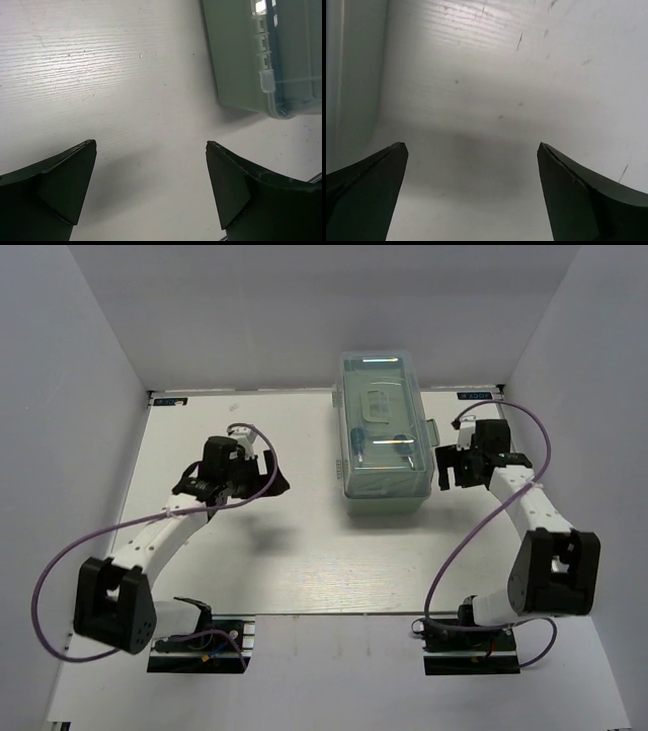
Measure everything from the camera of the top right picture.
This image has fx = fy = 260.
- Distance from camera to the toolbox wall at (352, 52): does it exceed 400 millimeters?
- No.
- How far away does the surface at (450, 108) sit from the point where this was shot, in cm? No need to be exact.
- Around 24 centimeters.
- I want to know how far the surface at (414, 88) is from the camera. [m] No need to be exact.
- Depth: 0.23 meters.
